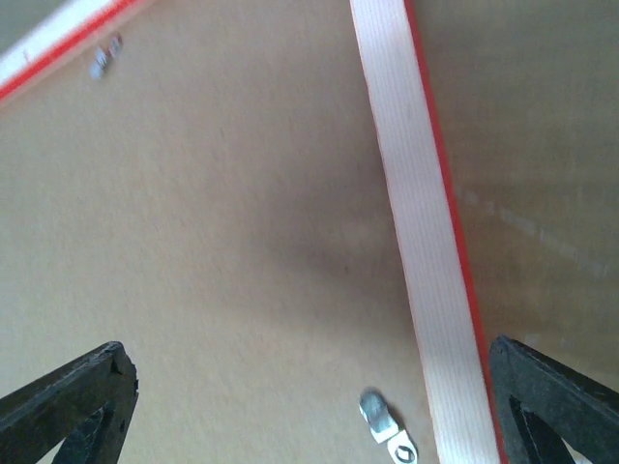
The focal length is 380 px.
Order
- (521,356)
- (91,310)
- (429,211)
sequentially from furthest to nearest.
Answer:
(91,310) > (429,211) > (521,356)

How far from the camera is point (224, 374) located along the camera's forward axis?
0.520 ft

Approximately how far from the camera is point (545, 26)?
0.107m

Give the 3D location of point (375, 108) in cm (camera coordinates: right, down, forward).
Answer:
(2.1, -4.0, 12.2)

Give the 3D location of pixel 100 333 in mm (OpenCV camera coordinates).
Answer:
(-111, 53, 197)

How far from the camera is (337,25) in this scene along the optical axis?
13.6 cm

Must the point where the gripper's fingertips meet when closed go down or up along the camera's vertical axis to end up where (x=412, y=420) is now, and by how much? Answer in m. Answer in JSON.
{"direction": "down", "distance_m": 0.028}

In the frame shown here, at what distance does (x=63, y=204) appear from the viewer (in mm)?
213

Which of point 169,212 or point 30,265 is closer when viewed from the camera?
point 169,212

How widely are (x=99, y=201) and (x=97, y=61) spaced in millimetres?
75

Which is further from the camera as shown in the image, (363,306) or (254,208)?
(254,208)

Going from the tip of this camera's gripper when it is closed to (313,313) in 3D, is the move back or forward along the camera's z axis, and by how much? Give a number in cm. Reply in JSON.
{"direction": "forward", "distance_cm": 4.4}

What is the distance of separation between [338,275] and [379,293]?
16 mm

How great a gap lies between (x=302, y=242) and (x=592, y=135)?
0.308ft

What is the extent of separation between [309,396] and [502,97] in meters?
0.120

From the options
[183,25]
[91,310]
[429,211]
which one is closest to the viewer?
[429,211]

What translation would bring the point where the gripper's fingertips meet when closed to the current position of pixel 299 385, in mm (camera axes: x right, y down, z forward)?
(-5, 24, 46)

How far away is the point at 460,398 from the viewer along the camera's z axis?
0.107 meters

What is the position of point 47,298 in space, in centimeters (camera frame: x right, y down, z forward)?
(-15.5, 3.8, 22.1)

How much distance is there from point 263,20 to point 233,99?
33 mm

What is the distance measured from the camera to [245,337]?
0.153 meters

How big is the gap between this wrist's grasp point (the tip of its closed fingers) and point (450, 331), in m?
0.043

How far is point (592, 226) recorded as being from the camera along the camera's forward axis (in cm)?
10.1

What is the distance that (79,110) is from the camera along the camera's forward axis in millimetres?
207

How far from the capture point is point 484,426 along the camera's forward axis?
0.339 feet

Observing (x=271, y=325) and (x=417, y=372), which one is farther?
(x=271, y=325)

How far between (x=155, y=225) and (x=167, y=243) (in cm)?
1.2
